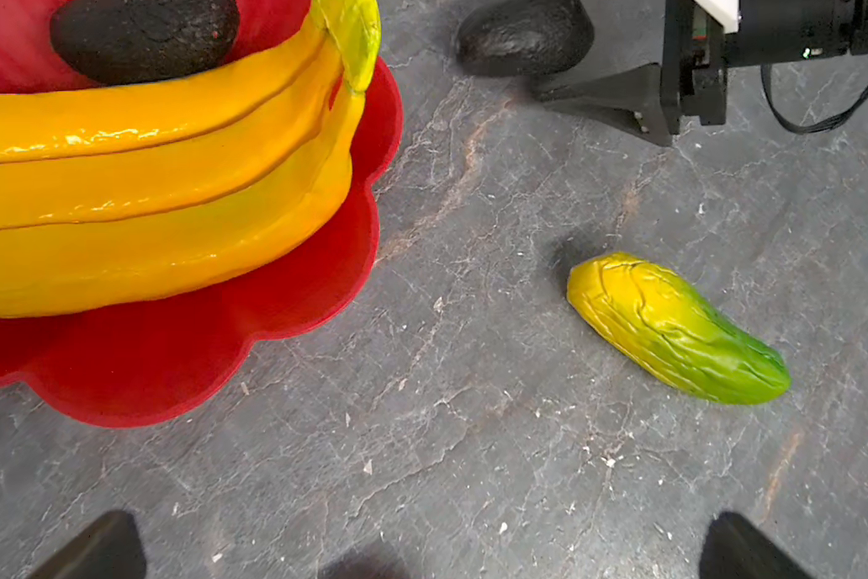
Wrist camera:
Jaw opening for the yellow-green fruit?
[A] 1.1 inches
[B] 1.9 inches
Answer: [B]
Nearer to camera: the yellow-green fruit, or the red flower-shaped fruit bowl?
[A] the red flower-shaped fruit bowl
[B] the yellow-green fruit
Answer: [A]
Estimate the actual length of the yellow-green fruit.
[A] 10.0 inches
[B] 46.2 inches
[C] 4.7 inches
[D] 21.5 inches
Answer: [C]
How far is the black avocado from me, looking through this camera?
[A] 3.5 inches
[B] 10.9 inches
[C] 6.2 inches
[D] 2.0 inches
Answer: [B]
